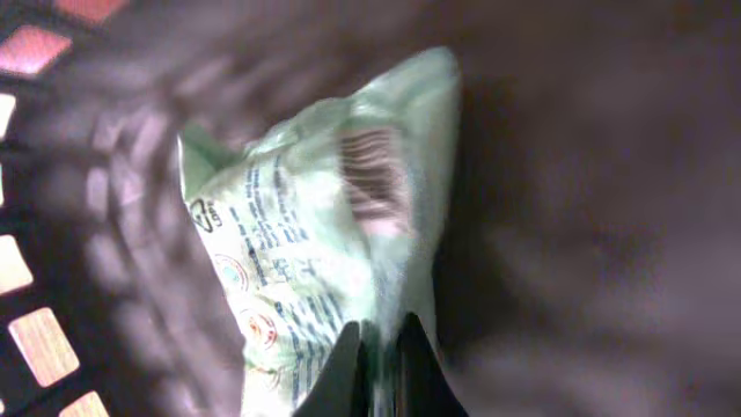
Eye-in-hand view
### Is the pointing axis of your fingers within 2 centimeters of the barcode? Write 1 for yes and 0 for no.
0

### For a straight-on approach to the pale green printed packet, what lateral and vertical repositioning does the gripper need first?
1.5 centimeters to the left, then 2.4 centimeters up.

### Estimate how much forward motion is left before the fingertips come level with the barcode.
3.1 centimeters.

